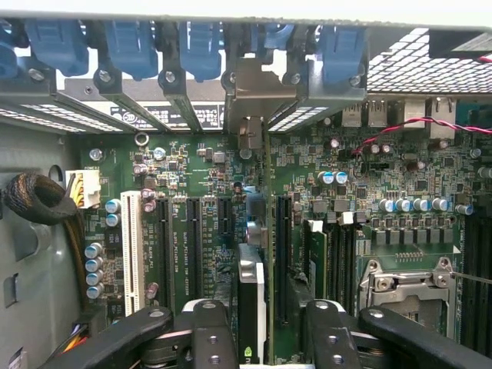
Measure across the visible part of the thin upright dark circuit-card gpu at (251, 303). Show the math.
Real size ~ 1.2 cm
Opposite edges: (237, 303), (265, 303)
Size in the image = 265 - 237 = 28 px
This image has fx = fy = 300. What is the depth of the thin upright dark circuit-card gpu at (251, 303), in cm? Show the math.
Distance = focal length * real size / size in the image = 300 * 1.2 / 28 = 12.9 cm
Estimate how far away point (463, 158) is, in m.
0.22
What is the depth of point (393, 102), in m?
0.20
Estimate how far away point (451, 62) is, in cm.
12.7
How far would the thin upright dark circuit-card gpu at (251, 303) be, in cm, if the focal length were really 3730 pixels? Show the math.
Distance = focal length * real size / size in the image = 3730 * 1.2 / 28 = 159.9 cm
